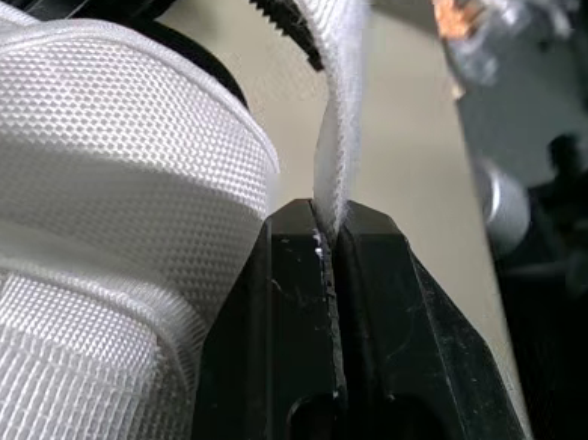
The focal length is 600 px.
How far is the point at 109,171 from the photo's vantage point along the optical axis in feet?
0.29

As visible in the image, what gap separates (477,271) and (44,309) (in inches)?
7.08

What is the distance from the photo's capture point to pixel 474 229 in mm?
237

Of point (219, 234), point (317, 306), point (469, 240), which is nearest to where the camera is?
point (317, 306)

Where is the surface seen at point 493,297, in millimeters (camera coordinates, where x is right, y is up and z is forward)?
(75, -29, 227)

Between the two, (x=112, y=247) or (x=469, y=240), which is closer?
(x=112, y=247)

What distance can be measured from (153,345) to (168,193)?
24mm

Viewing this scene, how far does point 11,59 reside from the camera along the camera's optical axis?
8.9 cm

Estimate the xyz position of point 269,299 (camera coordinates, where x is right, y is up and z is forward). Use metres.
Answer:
(-0.003, -0.009, 0.067)

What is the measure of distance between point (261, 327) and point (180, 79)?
0.06 metres

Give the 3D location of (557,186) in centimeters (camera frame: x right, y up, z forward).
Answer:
(28.2, 3.7, 64.6)

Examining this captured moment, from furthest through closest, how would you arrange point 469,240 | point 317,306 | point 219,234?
point 469,240, point 219,234, point 317,306

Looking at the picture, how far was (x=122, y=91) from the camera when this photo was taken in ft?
0.32

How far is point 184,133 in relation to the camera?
0.10 metres

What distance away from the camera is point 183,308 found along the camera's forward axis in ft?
0.29

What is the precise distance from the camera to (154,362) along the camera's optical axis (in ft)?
0.28

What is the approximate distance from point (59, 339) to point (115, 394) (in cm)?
1.0

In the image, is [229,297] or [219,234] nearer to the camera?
[229,297]

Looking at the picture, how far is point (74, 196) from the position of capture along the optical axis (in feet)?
0.29

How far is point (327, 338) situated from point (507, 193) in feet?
1.24

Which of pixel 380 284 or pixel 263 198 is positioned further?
pixel 263 198

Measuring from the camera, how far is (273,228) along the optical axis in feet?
0.26
